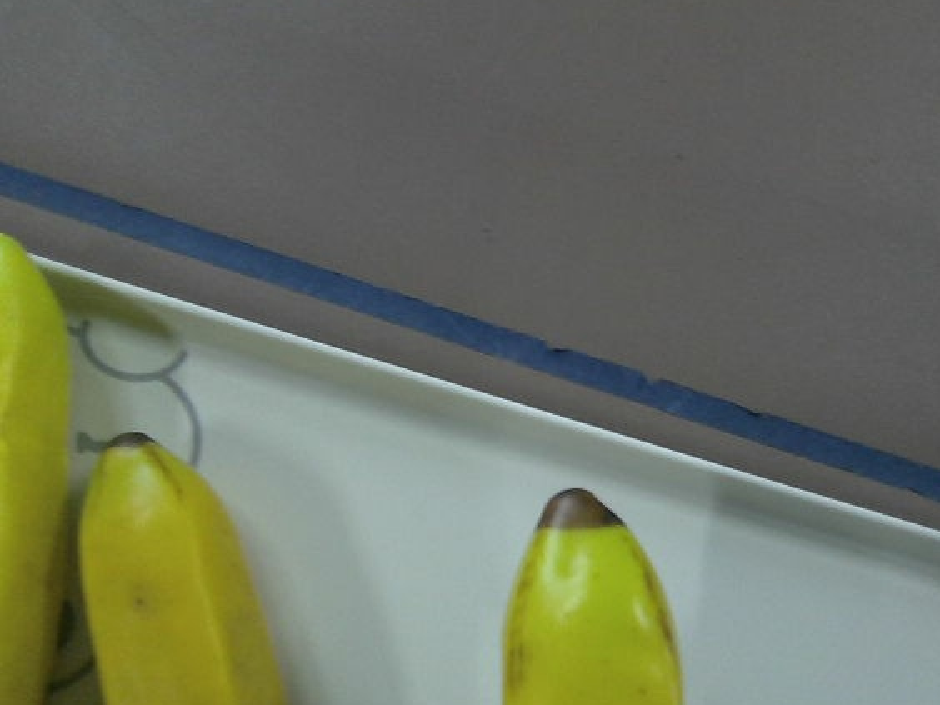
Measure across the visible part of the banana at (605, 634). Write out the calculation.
Physical span ≈ 3.1 cm
Edges: (505, 634), (674, 634)
Apparent span = 674 - 505 = 169 px
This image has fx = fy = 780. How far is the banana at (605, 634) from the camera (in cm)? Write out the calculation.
Distance = focal length · physical span / apparent span = 780 · 3.1 / 169 = 14.3 cm
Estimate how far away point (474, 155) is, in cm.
25.0
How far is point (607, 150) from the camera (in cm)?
25.5
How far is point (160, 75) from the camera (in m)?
0.245
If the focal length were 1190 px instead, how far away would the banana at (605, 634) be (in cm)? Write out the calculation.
Distance = focal length · physical span / apparent span = 1190 · 3.1 / 169 = 21.8 cm
